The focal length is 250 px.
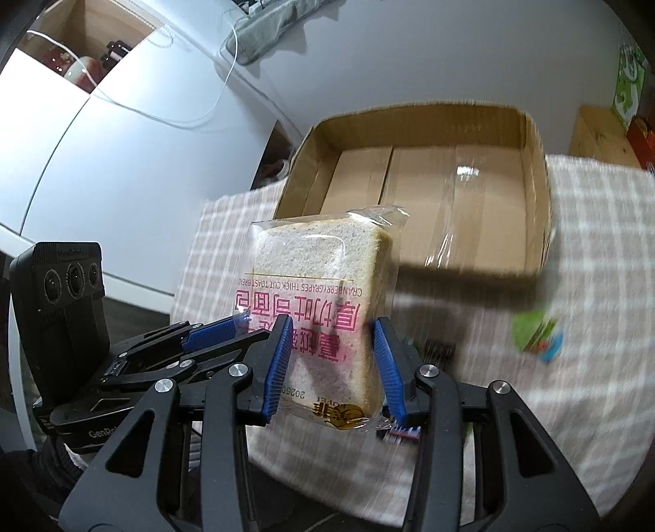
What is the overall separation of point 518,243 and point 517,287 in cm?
4.3

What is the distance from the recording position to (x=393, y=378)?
7.7cm

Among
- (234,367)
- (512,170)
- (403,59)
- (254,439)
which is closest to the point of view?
(234,367)

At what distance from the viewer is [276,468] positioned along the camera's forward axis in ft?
0.75

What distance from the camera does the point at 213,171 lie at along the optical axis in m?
0.56

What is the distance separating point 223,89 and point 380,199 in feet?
2.01

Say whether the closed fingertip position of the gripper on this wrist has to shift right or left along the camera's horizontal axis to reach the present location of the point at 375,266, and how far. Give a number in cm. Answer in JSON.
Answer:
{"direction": "right", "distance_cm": 2.0}

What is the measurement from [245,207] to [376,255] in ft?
1.18

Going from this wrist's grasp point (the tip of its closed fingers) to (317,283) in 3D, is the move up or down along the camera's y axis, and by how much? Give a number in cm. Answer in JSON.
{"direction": "up", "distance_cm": 2.4}

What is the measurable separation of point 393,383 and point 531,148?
24.0 centimetres

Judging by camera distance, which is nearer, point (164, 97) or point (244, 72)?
point (164, 97)

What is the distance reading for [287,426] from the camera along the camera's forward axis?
24.4 centimetres

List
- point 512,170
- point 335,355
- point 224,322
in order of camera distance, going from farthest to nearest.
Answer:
point 512,170 > point 224,322 > point 335,355

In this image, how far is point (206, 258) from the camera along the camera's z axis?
1.439 ft

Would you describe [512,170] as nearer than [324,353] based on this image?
No

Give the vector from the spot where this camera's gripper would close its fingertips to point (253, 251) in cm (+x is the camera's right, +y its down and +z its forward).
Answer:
(-4.6, -4.1, 1.7)

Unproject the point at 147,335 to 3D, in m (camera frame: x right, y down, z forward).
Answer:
(-0.143, 0.061, 0.155)

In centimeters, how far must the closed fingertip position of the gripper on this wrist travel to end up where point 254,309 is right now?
4.5

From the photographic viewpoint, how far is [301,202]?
0.29 meters

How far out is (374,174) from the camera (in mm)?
290

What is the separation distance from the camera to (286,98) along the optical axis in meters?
0.66

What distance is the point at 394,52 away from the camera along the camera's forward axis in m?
0.44

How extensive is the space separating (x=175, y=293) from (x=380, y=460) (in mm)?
494

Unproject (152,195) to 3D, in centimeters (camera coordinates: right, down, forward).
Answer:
(-37.3, -13.4, 42.9)

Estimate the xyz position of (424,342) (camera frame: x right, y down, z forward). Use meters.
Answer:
(0.086, 0.076, 0.209)

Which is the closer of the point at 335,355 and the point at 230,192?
the point at 335,355

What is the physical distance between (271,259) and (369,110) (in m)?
0.22
